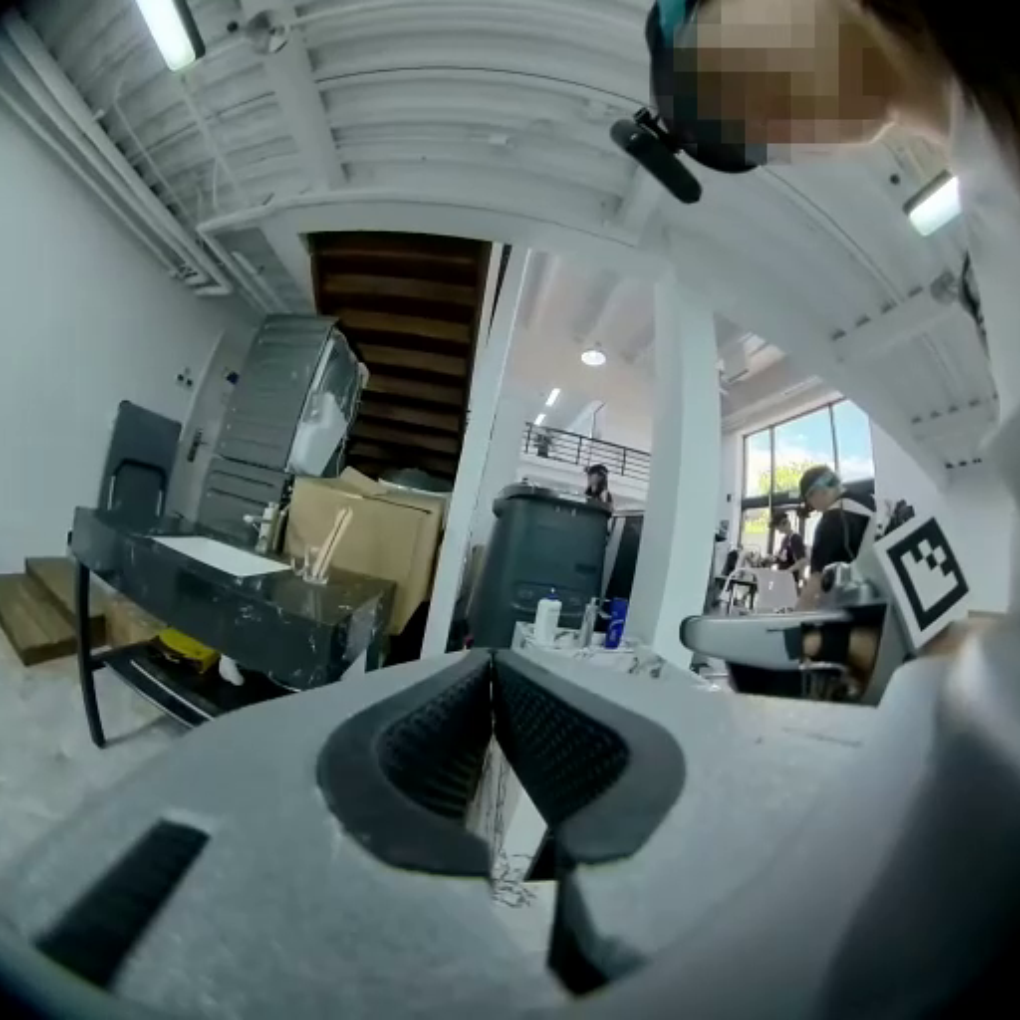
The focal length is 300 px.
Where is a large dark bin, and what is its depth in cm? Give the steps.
Position in the image: (550, 558)
Opposite edges: (485, 561), (601, 590)
Span in the image = sqrt((601 - 485)**2 + (590 - 561)**2) = 120 px
Real span ~ 56.1 cm
Distance from the camera = focal length * real span / span in the image = 300 * 56.1 / 120 = 140.2 cm
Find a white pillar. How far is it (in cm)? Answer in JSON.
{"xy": [686, 459], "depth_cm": 108.1}
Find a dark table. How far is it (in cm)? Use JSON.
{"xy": [232, 586], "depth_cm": 48.9}
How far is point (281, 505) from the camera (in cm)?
124.1
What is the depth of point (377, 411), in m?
2.64
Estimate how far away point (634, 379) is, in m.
5.10
